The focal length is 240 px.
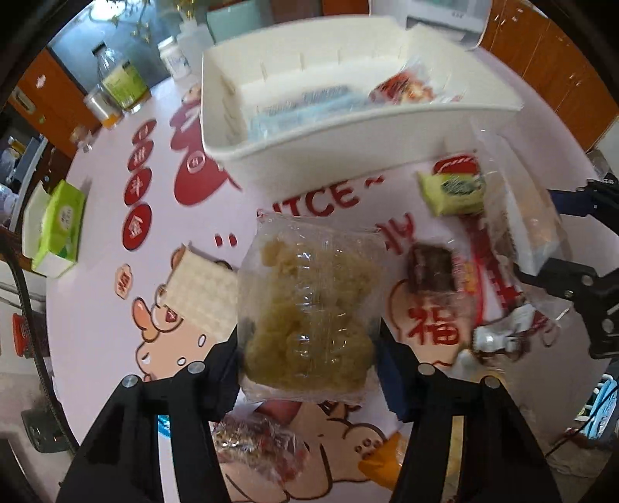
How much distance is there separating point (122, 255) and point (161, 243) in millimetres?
70

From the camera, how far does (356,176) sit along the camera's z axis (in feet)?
0.68

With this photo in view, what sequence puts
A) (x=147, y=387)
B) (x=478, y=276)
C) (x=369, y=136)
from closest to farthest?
(x=147, y=387), (x=369, y=136), (x=478, y=276)

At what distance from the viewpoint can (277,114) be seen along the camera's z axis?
20.7cm

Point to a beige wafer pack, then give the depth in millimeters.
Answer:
(201, 294), 183 millimeters

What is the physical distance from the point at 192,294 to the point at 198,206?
0.315ft

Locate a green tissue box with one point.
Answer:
(58, 228)

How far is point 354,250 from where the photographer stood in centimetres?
10.4

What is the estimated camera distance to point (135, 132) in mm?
295

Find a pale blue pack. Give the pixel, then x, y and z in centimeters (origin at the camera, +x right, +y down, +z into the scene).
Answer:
(306, 108), at (-0.2, -15.6, 20.6)

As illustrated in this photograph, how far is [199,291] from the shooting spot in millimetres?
184

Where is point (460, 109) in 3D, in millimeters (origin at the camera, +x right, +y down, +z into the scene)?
(123, -123, 132)

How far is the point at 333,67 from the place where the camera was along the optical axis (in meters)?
0.27

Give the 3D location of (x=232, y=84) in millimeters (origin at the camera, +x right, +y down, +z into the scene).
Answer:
(-109, -257, 262)

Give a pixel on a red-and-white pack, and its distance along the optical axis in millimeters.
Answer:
(406,87), 173 millimeters

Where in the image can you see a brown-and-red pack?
(433, 267)

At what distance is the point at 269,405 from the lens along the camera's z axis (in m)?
0.17

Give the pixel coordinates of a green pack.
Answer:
(453,191)

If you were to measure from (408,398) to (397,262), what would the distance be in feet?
0.46

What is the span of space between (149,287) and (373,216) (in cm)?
23.1

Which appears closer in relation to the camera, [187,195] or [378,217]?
[378,217]

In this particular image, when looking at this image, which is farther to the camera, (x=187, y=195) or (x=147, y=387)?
(x=187, y=195)

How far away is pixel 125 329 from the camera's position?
0.20 m
